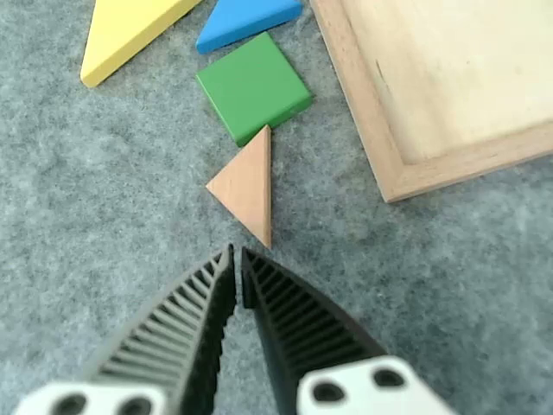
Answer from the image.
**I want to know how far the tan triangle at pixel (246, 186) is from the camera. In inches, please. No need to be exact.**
6 in

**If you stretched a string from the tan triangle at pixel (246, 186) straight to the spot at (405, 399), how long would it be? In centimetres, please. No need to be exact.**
10 cm

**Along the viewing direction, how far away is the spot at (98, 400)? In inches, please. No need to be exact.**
3 in

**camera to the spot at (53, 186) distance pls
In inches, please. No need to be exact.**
7 in

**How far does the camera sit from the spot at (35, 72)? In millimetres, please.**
180 mm

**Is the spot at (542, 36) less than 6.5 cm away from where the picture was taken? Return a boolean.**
false

